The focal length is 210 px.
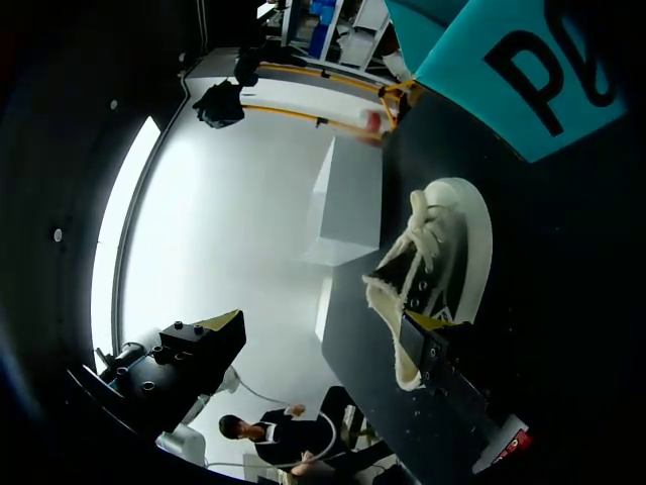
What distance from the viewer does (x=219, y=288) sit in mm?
1542

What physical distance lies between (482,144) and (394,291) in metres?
0.219

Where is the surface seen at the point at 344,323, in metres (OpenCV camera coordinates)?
(0.061, 0.249, 0.597)

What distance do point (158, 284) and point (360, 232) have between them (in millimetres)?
1833

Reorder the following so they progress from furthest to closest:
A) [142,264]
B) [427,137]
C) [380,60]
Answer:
[380,60]
[142,264]
[427,137]

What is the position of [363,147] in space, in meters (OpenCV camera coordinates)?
(0.109, -0.254, 0.540)

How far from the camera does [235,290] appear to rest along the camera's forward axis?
5.141 ft

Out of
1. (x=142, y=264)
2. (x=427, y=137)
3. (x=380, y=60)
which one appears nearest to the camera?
(x=427, y=137)

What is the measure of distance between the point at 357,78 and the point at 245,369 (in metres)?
3.011

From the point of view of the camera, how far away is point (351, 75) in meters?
1.772

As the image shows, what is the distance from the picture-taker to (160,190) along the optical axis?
155.2 centimetres

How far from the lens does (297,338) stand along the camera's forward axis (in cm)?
159.3

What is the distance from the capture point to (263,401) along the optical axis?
4.541 ft

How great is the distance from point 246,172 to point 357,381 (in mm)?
1798

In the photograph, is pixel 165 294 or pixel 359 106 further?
pixel 359 106

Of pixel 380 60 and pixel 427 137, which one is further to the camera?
pixel 380 60

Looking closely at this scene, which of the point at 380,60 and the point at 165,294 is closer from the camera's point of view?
the point at 165,294

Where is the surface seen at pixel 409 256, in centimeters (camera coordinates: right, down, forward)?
(8.8, 1.7, 20.8)

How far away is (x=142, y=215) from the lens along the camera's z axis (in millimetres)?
1473

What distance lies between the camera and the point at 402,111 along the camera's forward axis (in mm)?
1806

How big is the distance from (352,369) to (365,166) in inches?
20.51

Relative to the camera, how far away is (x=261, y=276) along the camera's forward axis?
5.355 feet

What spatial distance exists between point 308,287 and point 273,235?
50.5 cm
